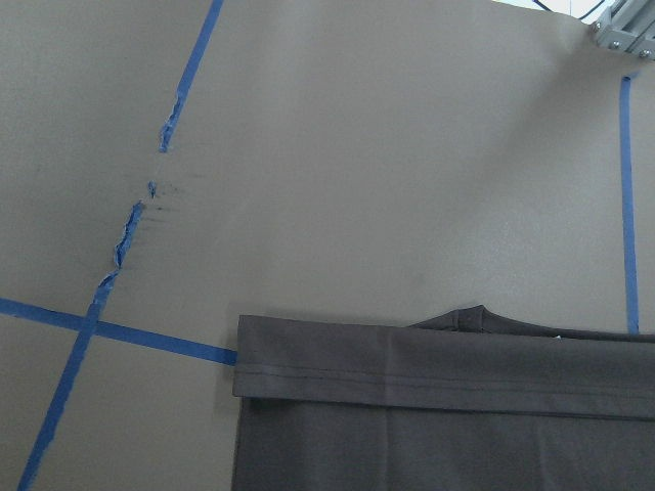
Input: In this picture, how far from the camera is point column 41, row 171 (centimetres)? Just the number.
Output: 36.5
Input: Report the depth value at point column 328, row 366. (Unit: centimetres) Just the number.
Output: 32.9
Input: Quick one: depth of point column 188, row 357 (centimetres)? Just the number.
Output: 33.0
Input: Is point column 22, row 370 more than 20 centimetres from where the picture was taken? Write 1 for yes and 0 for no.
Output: 1
